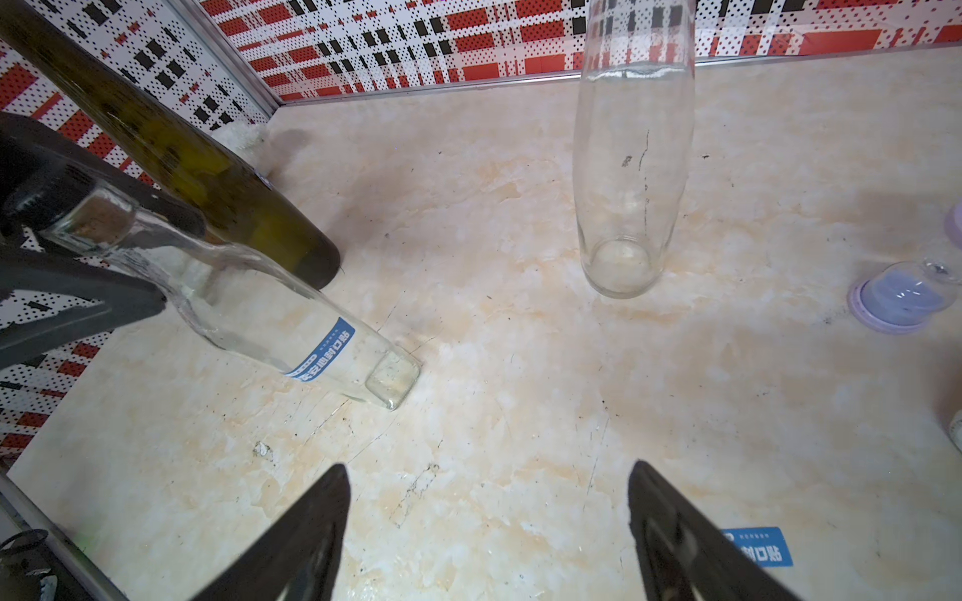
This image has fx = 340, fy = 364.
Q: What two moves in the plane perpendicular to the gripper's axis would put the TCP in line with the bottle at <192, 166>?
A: 267 mm to the left, 50 mm up
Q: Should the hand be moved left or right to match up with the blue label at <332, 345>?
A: left
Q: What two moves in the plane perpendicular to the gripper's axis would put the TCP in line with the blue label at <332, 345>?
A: 112 mm to the left, 52 mm down
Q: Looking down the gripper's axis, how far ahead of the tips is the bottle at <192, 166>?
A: 255 mm
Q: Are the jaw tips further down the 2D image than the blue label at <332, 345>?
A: yes
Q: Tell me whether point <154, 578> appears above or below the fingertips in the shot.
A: below
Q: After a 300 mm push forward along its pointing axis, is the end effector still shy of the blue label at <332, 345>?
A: no
